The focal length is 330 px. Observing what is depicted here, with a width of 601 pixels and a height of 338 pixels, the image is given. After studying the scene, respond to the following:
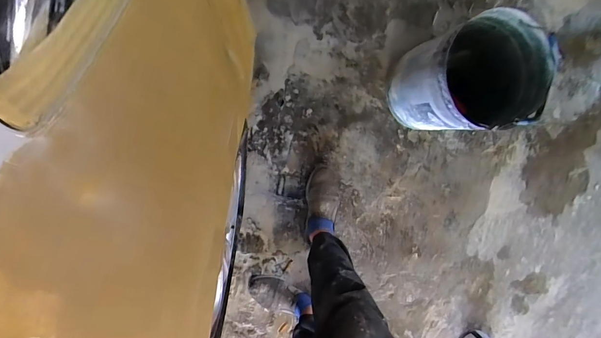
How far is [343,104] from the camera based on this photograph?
3.366 ft

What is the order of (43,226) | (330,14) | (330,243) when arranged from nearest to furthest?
(43,226), (330,243), (330,14)

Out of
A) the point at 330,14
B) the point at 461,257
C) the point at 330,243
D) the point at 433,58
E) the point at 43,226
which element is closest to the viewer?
the point at 43,226

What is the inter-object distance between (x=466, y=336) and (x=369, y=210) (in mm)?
606

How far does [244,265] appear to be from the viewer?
3.522 feet

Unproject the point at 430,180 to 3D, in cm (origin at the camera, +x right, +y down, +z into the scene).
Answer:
(43.8, 4.0, 108.8)

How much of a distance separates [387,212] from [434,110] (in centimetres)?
41.4

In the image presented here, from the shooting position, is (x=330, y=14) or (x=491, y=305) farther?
(x=491, y=305)

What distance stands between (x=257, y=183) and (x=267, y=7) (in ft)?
1.708

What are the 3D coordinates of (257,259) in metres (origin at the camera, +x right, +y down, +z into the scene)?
(-0.139, 0.297, 1.076)

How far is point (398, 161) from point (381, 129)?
0.395 feet

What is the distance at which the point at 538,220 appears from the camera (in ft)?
3.855

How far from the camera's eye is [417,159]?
107.4cm

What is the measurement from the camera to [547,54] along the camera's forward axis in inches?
28.00

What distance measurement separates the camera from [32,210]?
195 mm

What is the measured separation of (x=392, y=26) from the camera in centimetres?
102.6

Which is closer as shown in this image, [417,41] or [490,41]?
[490,41]

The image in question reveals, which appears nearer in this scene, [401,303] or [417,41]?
[417,41]

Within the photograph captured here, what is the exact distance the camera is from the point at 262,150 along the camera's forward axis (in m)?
1.030

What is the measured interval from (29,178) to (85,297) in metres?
0.083

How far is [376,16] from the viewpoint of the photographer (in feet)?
3.339

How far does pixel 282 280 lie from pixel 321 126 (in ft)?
1.667

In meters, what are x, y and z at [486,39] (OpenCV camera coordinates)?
(0.467, -0.324, 0.816)
